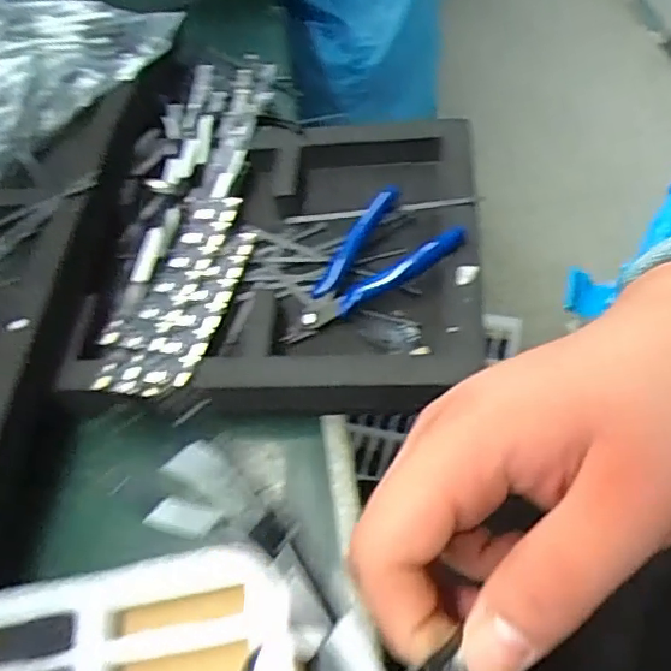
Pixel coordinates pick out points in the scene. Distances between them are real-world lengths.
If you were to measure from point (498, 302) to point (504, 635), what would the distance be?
1.200 metres

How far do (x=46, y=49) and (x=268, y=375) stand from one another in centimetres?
35.6

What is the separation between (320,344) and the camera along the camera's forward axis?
1.316 feet

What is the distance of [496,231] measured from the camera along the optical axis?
1405mm

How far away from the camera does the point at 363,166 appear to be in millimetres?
492

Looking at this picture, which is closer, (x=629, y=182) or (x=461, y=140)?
(x=461, y=140)

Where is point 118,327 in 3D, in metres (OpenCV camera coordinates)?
(-0.128, -0.005, 0.402)

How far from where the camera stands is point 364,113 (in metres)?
0.978

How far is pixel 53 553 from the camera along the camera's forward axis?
365mm

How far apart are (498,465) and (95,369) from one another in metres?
0.269

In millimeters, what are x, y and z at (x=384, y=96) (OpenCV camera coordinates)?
(71, -347, 993)

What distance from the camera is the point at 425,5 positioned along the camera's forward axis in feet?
4.069

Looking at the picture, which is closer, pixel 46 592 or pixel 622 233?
pixel 46 592

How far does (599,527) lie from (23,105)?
1.575ft

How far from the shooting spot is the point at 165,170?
0.471 metres

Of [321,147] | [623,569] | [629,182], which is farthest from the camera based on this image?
[629,182]

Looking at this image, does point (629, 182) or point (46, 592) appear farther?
point (629, 182)

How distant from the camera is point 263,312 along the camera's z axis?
41.1cm

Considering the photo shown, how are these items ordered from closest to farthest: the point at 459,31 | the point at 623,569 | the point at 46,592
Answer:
the point at 623,569
the point at 46,592
the point at 459,31

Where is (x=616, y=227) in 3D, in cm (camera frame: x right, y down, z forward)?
(61.0, -23.4, 148.3)

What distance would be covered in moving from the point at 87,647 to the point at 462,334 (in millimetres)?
239

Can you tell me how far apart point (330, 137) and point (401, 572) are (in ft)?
1.188

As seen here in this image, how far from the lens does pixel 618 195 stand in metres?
1.481
